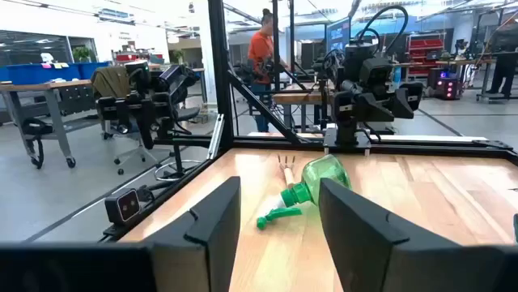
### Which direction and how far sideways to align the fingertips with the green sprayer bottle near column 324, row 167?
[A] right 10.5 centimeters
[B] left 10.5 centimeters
[A]

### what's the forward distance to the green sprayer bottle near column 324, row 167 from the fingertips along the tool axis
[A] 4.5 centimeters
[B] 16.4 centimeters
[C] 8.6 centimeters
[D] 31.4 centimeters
[D]

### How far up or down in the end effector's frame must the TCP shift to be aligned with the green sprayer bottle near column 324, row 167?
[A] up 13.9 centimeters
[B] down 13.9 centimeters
[B]

